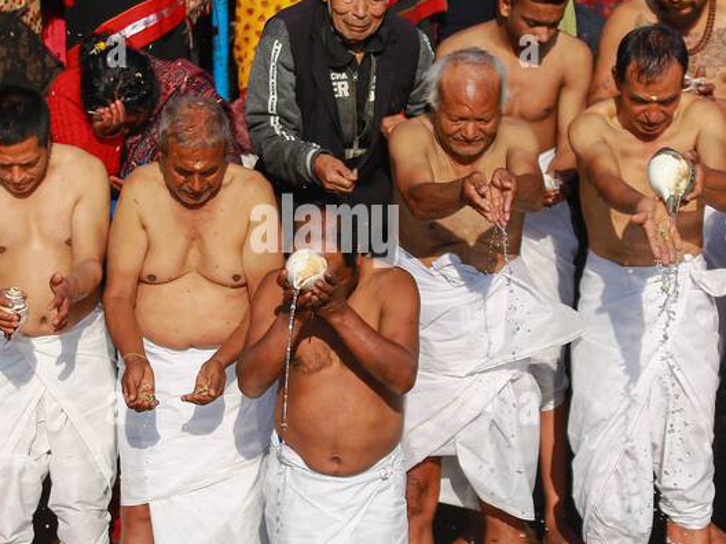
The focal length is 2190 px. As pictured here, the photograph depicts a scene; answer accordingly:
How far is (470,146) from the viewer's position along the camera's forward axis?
7380mm

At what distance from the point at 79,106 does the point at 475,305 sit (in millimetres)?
1744

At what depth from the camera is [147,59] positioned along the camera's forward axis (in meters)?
8.21

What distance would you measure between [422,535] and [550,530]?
0.65 metres

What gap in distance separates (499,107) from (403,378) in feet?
3.51

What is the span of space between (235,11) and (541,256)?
201cm

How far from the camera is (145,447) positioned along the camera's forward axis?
24.7ft

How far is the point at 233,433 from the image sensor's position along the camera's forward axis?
7519mm

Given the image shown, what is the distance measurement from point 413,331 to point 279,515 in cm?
77

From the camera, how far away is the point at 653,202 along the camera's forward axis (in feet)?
23.0

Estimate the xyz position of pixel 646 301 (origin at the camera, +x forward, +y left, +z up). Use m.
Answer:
(7.50, -0.97, -0.10)

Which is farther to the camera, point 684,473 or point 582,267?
point 582,267

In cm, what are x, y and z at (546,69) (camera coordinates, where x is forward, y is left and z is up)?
(810, -68, 75)

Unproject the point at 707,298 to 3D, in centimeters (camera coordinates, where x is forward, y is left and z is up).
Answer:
(751, -118, -9)

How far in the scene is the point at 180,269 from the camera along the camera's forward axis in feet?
24.5

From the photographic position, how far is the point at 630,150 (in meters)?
7.56

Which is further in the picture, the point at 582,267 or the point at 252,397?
the point at 582,267

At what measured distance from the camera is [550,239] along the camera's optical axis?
8.00m

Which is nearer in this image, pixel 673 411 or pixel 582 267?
pixel 673 411

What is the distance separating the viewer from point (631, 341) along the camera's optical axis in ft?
24.6

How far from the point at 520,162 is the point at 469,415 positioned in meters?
0.89
